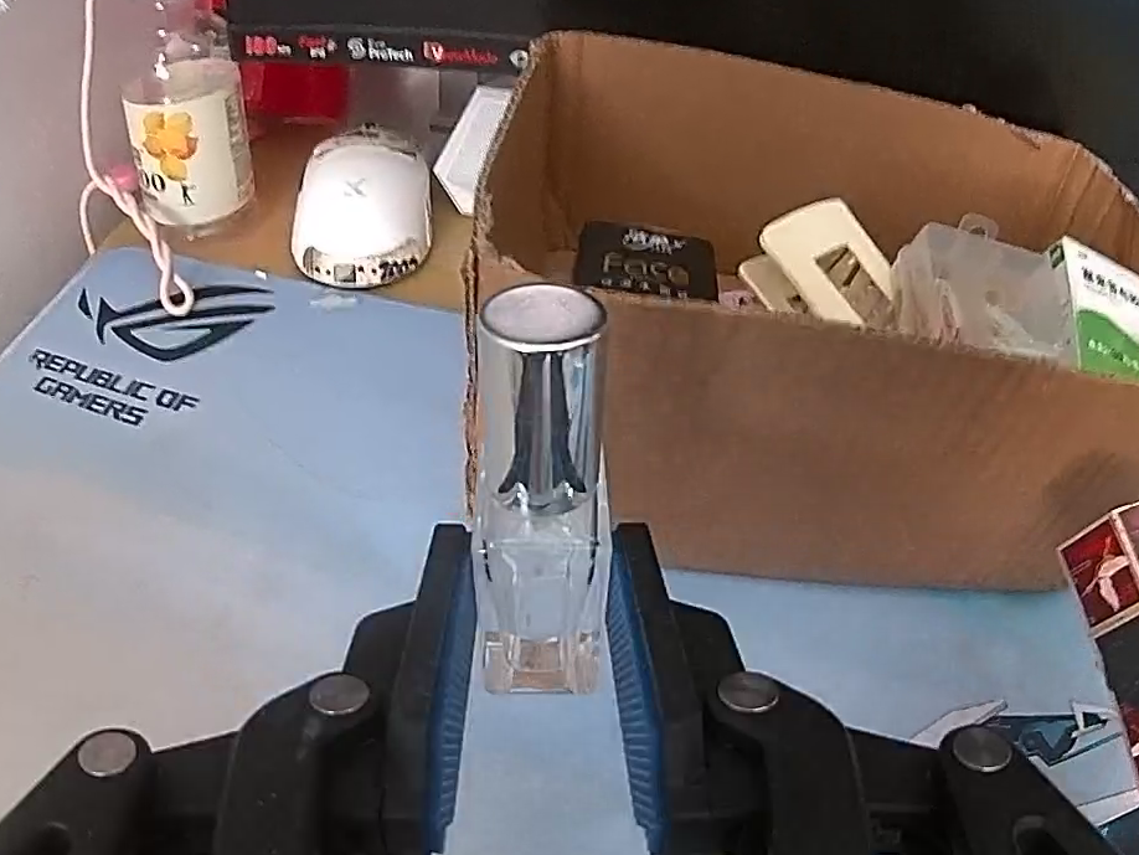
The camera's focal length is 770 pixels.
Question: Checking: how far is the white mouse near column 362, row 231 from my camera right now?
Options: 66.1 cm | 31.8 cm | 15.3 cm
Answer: 31.8 cm

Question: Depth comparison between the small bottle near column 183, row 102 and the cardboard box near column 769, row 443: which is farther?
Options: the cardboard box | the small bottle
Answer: the small bottle

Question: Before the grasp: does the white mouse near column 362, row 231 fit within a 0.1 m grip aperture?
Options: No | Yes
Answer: Yes

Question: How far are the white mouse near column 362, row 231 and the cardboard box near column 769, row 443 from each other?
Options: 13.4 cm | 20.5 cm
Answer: 20.5 cm

